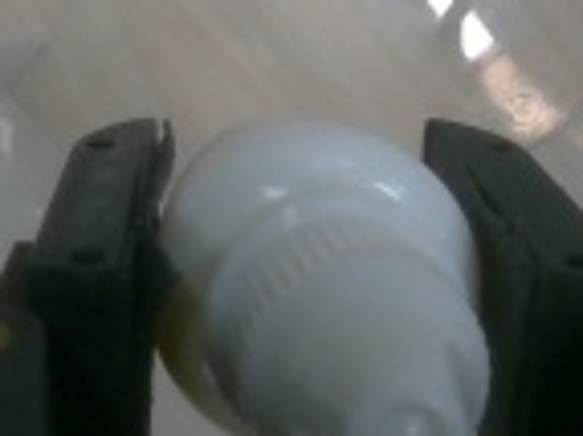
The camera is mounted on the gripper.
When the spot at pixel (299,50) and the small white squeeze bottle near (320,323) are compared by camera distance, the farther is the spot at pixel (299,50).
Relative to the camera, the spot at pixel (144,140) is deeper than the spot at pixel (140,226) by 2.1 cm.
The spot at pixel (189,258) lies at roughly 8.8 cm from the camera.
The camera depth at the spot at pixel (140,299) is 8.2 cm.
The spot at pixel (560,376) appears at a camera distance of 8.0 cm.
